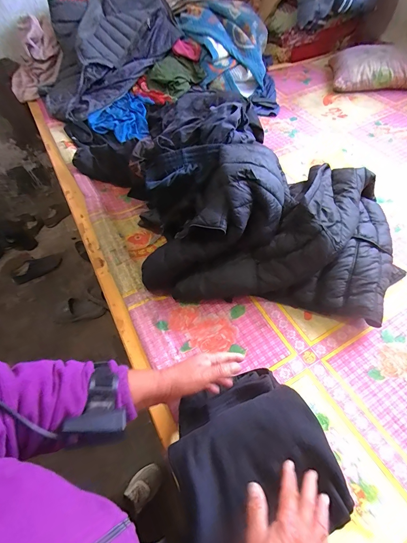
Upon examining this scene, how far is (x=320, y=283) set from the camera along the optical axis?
25.42 inches

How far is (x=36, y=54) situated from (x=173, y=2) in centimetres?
72.7

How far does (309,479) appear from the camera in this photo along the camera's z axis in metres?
0.386

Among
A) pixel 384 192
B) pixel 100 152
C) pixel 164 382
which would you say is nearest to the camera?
pixel 164 382

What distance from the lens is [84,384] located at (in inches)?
14.36

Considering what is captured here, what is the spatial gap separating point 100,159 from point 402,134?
3.789ft

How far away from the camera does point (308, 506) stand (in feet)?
1.165

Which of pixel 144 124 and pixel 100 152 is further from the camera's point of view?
pixel 144 124

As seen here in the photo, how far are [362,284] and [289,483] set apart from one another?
0.428 metres

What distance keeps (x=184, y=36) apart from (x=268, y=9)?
1.553 ft

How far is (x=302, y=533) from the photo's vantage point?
32.2 centimetres

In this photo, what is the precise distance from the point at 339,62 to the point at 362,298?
132.9 cm

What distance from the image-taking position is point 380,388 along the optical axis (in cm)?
56.0

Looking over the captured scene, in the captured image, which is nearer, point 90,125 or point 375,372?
point 375,372

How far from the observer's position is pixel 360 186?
0.719 meters

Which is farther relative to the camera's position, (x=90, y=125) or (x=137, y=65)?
(x=137, y=65)

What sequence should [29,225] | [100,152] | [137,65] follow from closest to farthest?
[100,152] → [137,65] → [29,225]

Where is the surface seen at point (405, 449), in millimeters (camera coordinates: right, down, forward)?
(363, 321, 496)

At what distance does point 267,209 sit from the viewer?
59.2 cm

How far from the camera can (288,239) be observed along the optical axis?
2.029 ft

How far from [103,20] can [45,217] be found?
1254mm

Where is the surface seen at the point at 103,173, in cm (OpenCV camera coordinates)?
(-36.2, -35.5, 105.7)

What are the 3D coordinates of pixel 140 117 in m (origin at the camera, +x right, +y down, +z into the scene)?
(-0.266, -0.657, 1.233)
